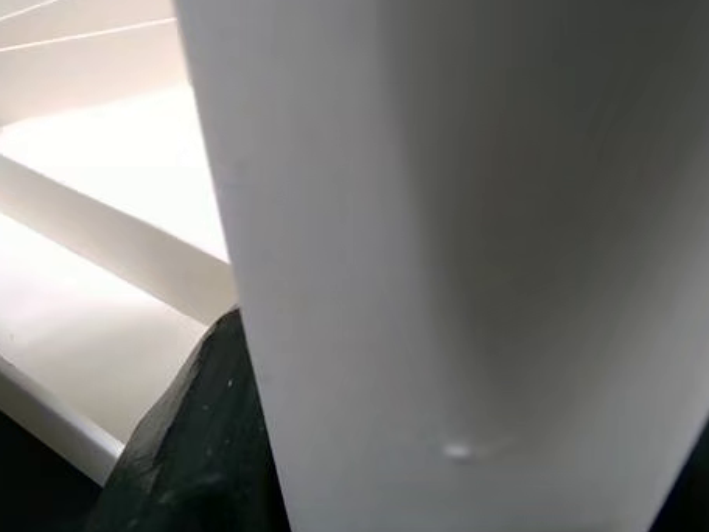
1. What's the camera's distance to the spot at [616, 53]?
a: 1 centimeter
b: 4 centimeters
c: 2 centimeters
b
2. the camera and the spot at [167, 475] more than 2 centimeters apart?
a: No
b: Yes
b
3. Tell me the distance between the spot at [221, 395] and the spot at [140, 456]. Round it.
1 centimeter.
